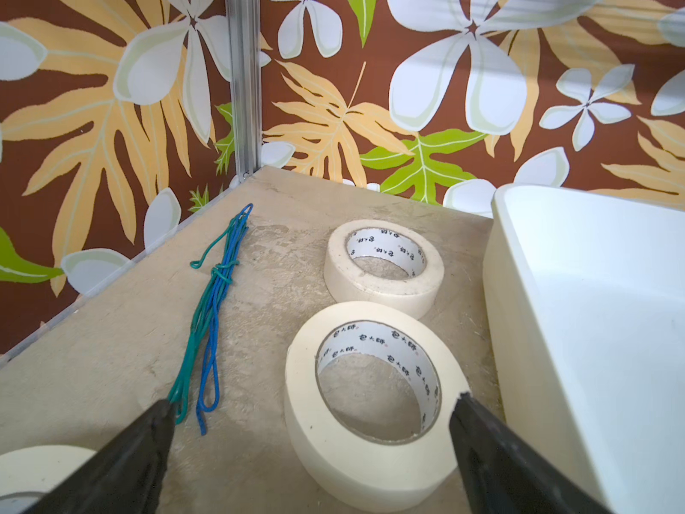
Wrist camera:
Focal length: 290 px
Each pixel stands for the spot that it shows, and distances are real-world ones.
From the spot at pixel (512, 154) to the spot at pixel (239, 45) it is 44 centimetres.
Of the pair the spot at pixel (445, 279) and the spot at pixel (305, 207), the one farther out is the spot at pixel (305, 207).
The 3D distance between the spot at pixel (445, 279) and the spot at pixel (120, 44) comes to 40 centimetres.
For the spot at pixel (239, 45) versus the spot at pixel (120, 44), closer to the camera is the spot at pixel (120, 44).
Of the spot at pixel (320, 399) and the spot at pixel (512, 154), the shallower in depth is the spot at pixel (320, 399).
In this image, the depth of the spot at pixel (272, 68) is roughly 46 centimetres.
